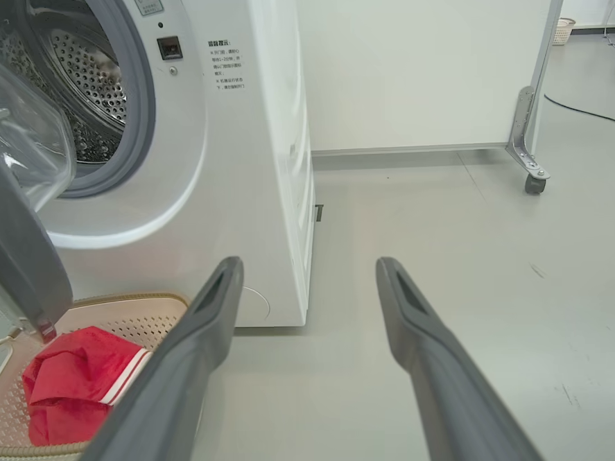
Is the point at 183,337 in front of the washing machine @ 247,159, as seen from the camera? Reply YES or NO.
YES.
